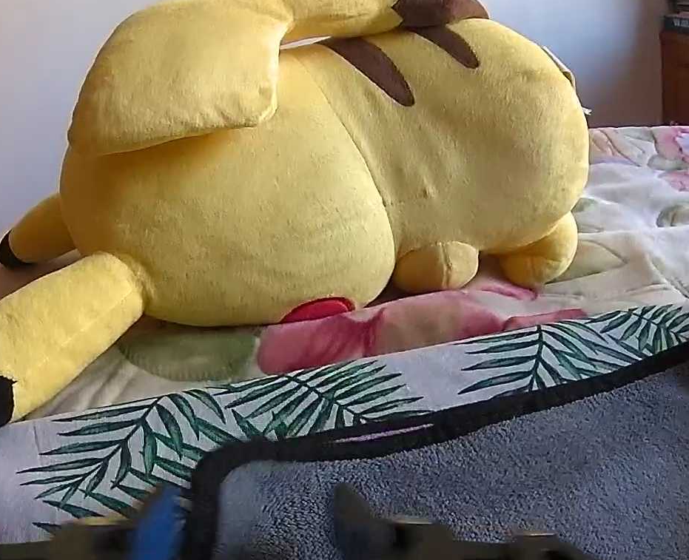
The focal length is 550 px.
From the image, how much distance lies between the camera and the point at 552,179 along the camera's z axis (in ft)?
1.221

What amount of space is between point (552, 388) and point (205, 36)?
260 millimetres

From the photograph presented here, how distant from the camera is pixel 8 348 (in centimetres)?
23.9

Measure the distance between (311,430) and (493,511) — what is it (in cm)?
8.7

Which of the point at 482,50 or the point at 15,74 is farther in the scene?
the point at 15,74

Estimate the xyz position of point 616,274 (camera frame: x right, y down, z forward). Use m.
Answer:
(0.214, -0.012, 0.397)

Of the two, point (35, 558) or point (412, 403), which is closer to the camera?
point (35, 558)

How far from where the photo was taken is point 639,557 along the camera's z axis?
14.2cm

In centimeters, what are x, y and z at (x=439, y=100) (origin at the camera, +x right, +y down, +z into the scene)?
(6.6, -12.1, 35.4)

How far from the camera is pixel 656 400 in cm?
21.7

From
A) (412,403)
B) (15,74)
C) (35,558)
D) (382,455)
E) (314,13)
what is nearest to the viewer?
(35,558)

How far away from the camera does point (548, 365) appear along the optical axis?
0.257 metres

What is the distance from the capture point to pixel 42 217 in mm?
431

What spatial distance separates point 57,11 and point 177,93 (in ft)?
3.823

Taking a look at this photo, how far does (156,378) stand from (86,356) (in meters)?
0.043

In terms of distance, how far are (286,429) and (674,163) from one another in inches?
27.55

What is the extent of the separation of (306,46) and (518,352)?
0.241m

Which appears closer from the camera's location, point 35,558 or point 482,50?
point 35,558

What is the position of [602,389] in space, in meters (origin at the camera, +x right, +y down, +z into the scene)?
(0.118, 0.045, 0.228)

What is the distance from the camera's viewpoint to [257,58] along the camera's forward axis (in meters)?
0.303

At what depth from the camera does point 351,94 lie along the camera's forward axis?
0.349 metres

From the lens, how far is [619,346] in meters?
0.270

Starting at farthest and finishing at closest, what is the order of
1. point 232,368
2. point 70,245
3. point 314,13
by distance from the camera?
1. point 70,245
2. point 314,13
3. point 232,368
